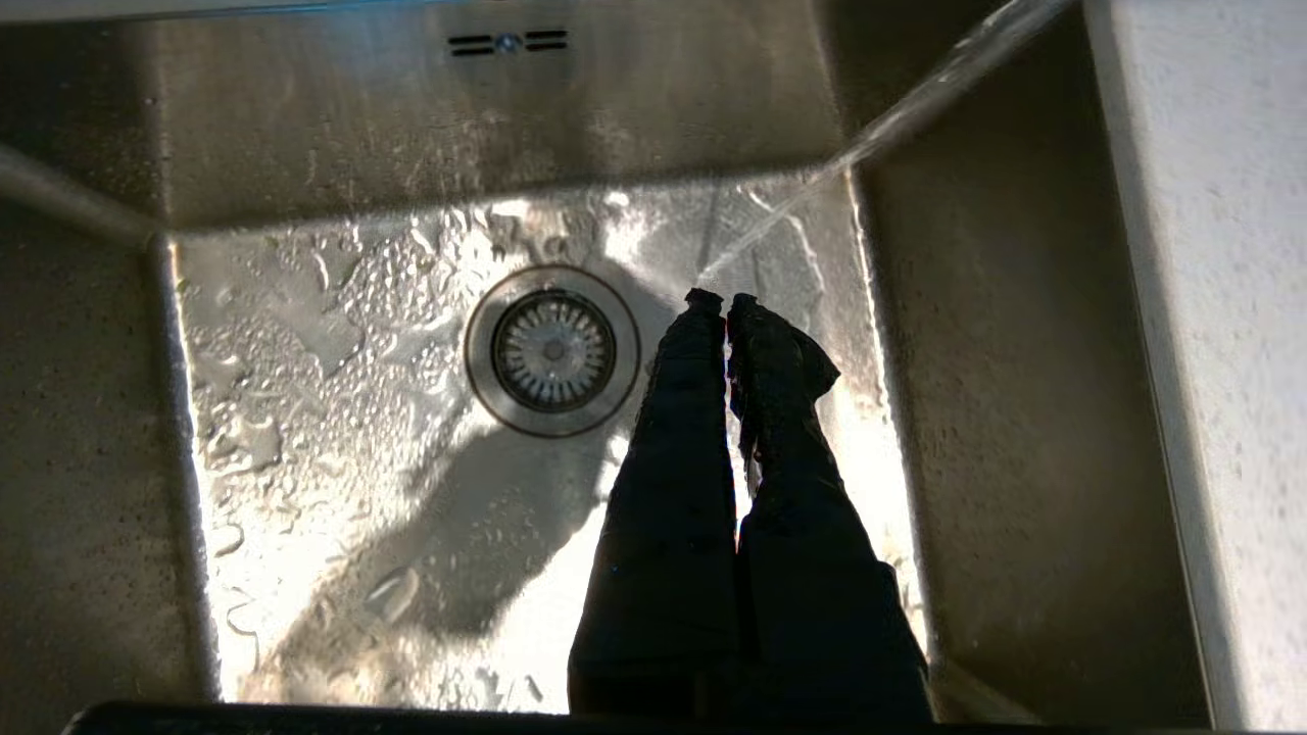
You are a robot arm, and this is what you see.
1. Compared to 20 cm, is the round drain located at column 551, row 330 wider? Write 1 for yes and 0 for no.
0
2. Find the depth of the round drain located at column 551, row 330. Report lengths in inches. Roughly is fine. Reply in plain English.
The round drain located at column 551, row 330 has a depth from the camera of 17 in.
